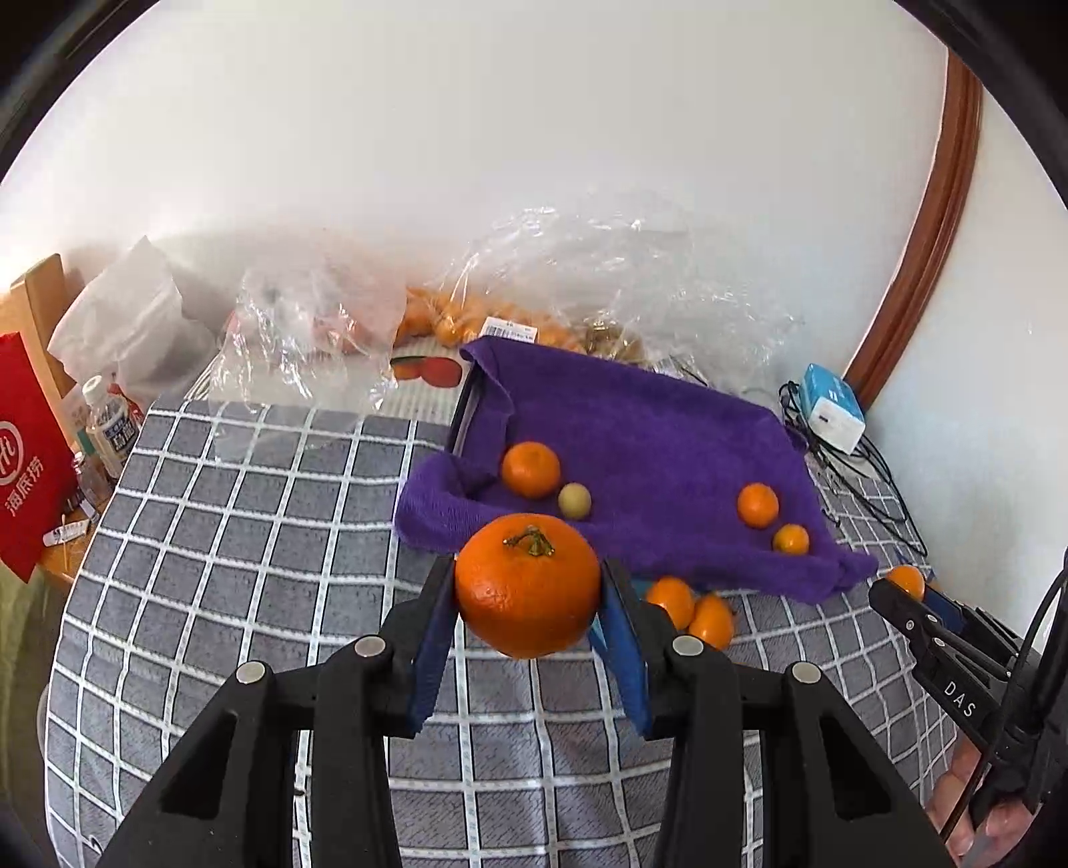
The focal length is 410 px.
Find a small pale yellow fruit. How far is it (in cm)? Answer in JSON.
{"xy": [576, 501], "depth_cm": 27.5}
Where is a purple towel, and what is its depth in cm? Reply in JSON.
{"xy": [665, 453], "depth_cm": 35.9}
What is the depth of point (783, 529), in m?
0.293
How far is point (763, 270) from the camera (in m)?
0.458
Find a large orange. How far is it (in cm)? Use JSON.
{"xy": [528, 573], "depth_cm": 9.7}
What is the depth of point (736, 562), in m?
0.256
